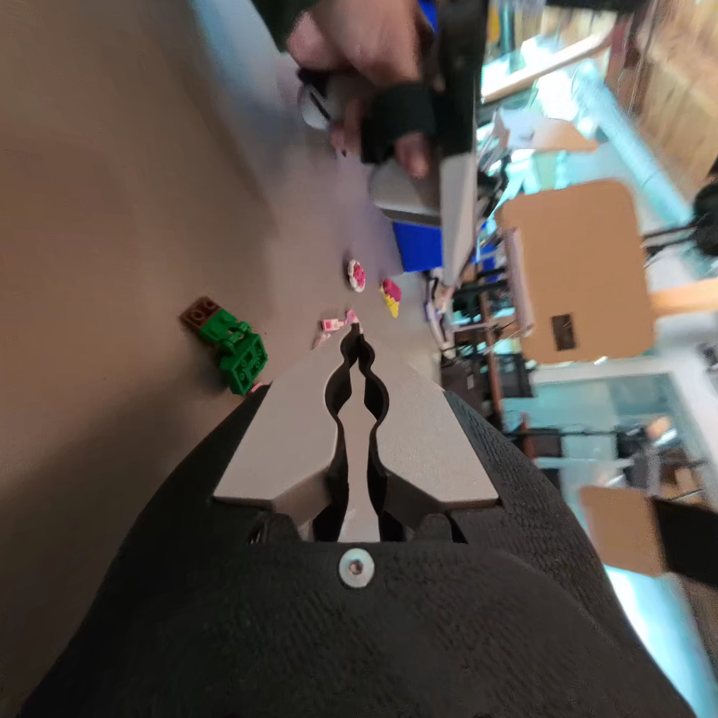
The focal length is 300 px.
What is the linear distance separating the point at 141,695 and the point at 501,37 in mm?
7554

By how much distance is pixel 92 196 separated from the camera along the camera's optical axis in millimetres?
98

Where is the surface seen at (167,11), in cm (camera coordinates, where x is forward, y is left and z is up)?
(13.2, 8.4, 15.3)

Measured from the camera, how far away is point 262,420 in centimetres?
8.5

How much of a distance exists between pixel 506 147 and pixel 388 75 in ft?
2.748

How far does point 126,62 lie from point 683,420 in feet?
15.096

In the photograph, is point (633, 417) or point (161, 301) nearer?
point (161, 301)

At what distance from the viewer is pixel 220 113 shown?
15.4 cm

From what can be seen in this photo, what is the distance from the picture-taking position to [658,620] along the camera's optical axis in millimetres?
2546

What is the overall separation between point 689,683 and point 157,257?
428.0 cm

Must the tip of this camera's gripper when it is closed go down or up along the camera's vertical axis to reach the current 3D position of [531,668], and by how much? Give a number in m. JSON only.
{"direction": "down", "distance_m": 0.055}

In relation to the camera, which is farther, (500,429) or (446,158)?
(500,429)

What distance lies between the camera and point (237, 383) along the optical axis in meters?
0.127

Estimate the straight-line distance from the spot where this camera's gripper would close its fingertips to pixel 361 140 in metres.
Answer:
0.111

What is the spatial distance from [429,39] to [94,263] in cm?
18.9

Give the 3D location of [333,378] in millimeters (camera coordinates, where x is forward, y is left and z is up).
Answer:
(101, 8, -7)

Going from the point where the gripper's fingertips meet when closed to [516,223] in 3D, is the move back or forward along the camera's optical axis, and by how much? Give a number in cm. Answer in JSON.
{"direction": "forward", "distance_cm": 43.4}

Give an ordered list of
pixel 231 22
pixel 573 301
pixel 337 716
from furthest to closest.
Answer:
1. pixel 573 301
2. pixel 231 22
3. pixel 337 716

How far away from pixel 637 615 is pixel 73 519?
415.7cm

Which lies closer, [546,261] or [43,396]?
[43,396]

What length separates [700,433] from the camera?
2.920 metres

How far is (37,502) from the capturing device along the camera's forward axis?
7.9 centimetres

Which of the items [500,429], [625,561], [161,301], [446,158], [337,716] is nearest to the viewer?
[337,716]

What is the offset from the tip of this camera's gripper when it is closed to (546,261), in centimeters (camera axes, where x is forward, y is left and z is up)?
(42.6, -36.1, 17.4)

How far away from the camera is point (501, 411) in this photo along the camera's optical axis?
172.5cm

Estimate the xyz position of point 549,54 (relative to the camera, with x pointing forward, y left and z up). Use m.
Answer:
(4.762, -3.012, 4.821)

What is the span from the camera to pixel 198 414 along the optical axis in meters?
0.122
